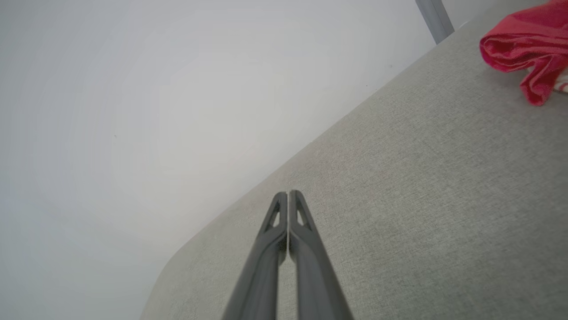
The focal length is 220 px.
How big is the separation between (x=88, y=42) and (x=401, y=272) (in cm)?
58.2

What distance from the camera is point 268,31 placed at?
0.411m

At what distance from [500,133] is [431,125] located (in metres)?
0.061

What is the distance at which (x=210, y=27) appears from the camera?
0.400 m

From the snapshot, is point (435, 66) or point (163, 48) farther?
point (163, 48)

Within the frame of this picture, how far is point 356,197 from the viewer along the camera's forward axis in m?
0.238

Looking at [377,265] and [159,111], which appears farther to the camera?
[159,111]

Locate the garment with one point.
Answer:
(528, 49)

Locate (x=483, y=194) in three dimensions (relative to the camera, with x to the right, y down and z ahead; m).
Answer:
(0.146, 0.026, 0.155)

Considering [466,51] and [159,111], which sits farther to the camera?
[159,111]

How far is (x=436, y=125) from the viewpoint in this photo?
22.2 cm

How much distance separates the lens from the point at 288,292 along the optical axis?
219 millimetres

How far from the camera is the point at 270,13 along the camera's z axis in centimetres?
39.9

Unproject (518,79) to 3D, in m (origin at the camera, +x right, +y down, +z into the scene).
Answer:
(0.214, -0.072, 0.188)

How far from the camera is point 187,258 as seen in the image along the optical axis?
1.726ft

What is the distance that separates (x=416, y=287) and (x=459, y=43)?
32.2 cm

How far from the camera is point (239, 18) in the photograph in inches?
15.67

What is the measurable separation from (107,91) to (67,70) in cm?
7.9
